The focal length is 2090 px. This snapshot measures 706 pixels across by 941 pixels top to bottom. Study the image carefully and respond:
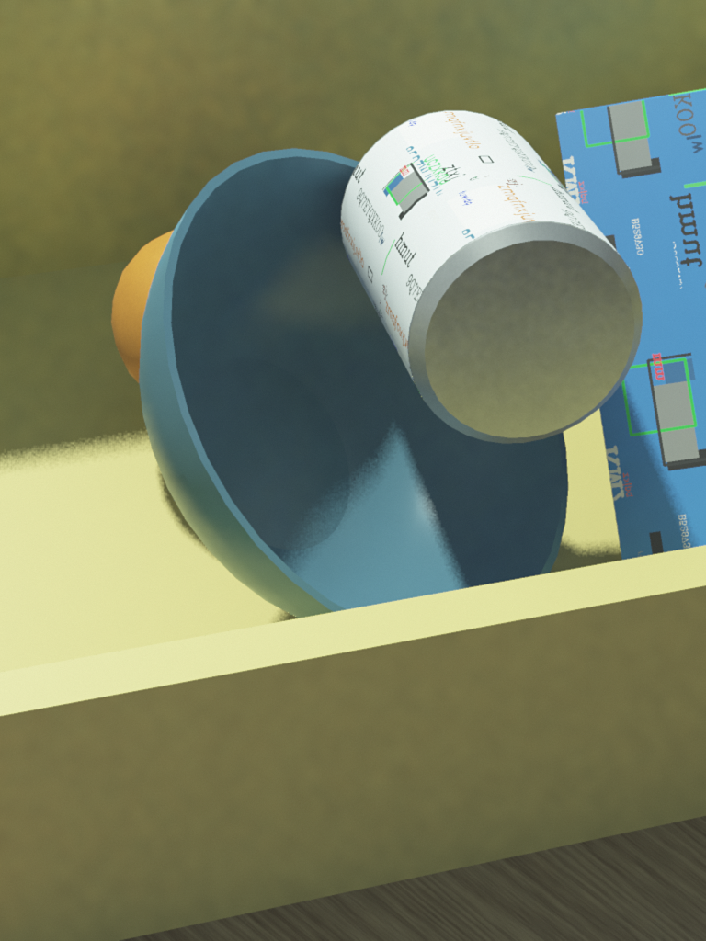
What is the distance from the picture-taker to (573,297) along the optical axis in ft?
2.06

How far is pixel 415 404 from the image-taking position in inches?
29.74

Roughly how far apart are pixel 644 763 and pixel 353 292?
0.20 m

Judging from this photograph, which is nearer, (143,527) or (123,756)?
(123,756)

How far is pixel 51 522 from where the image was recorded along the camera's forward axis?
782 mm

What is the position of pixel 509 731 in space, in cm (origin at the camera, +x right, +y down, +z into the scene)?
(4.8, 8.0, 64.1)

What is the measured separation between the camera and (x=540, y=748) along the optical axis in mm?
657

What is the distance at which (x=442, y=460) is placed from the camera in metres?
0.75

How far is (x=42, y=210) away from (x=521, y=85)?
19.7cm

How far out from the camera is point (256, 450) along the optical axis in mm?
716

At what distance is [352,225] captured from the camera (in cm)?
69.8

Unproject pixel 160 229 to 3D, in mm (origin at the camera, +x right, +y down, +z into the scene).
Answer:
(-78, -98, 848)

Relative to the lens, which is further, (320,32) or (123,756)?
(320,32)

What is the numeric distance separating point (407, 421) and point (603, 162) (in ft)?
0.38

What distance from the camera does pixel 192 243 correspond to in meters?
0.69

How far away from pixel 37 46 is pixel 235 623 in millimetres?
221

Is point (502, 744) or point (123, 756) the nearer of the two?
point (123, 756)

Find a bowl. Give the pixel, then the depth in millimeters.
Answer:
(319, 413), 744 millimeters
